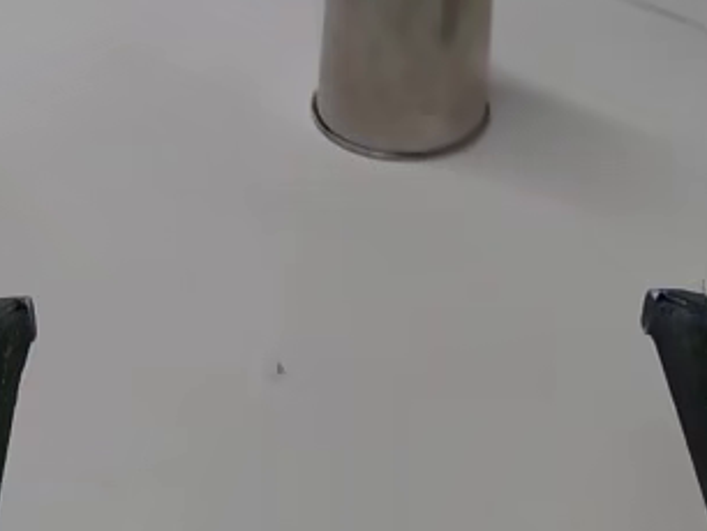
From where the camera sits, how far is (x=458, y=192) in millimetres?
280

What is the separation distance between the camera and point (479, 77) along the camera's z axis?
28.9cm

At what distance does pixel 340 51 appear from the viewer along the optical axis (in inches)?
10.95

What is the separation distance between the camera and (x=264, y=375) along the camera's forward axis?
22.3 cm

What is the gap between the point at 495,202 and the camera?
10.93 inches

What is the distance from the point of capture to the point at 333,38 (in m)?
0.279

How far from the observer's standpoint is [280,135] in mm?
297

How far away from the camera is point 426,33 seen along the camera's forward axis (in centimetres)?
26.9

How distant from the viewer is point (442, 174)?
0.937ft
